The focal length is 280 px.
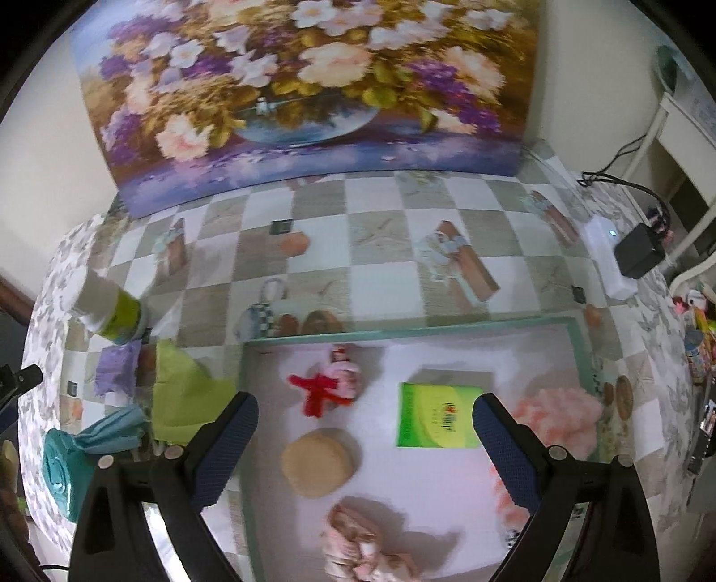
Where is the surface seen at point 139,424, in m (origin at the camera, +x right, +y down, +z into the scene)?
(-0.222, 0.108, 0.191)

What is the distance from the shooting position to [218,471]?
6.9 cm

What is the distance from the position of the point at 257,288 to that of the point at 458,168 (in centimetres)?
29.2

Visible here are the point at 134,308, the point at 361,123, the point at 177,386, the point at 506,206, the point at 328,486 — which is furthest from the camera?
the point at 506,206

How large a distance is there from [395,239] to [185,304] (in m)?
0.235

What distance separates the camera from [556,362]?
8.37 inches

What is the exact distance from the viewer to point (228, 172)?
0.964 ft

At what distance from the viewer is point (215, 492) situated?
0.212 ft

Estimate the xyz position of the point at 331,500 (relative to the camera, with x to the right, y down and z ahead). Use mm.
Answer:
(-24, 144, 179)

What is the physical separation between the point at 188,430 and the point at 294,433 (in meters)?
0.091

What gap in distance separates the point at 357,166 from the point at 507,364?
283 mm

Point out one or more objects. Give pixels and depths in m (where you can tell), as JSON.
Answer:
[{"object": "teal-rimmed white tray", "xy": [403, 334], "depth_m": 0.210}, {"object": "tan round puff", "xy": [318, 461], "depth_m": 0.179}, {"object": "green tissue pack", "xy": [439, 414], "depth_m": 0.181}, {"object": "black charger", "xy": [638, 255]}, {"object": "red bow", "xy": [334, 385], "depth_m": 0.196}, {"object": "flower painting", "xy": [304, 90], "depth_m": 0.223}]

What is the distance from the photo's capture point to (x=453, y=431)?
0.175m

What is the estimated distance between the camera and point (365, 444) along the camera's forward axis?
0.197 meters

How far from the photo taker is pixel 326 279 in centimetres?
25.5

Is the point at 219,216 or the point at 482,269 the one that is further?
the point at 219,216

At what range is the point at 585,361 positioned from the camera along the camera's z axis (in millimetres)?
187

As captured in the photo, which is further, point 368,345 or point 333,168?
point 333,168
